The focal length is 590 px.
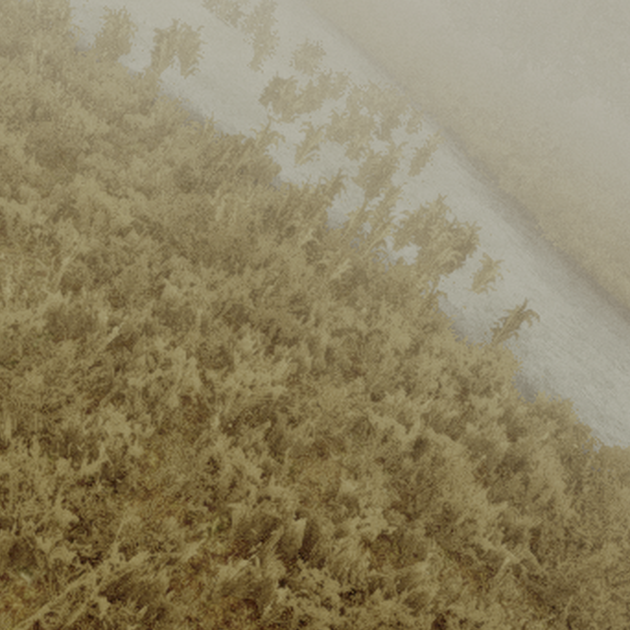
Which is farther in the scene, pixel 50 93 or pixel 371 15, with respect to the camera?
pixel 371 15

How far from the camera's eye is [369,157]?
9.71 meters

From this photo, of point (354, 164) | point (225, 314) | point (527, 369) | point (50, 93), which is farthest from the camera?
point (354, 164)

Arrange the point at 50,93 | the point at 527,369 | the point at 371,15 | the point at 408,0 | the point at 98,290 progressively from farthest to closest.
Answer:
1. the point at 408,0
2. the point at 371,15
3. the point at 527,369
4. the point at 50,93
5. the point at 98,290

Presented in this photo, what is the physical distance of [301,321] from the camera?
567 cm

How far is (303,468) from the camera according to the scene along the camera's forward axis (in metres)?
4.85

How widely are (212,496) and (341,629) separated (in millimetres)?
1156

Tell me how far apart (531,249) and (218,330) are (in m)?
8.55

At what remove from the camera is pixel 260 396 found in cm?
453

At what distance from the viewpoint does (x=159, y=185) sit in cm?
579

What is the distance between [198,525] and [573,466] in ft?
13.1

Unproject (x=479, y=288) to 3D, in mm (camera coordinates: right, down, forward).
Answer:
(2481, -438, 8754)

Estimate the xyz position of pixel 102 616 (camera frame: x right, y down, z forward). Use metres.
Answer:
(-0.97, 1.35, 3.03)

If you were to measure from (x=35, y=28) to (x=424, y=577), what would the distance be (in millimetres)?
7254

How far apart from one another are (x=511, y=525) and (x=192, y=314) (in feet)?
10.5

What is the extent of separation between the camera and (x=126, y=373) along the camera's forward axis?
4.35 metres

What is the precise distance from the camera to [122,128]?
725cm

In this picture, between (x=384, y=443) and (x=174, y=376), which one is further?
(x=384, y=443)

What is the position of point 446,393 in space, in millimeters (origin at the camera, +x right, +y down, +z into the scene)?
(1292, 721, 5863)

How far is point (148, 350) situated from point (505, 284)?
6988mm

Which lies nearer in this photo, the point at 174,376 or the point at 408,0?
the point at 174,376

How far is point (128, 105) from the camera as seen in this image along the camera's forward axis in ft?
24.1

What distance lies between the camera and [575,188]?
1518 centimetres
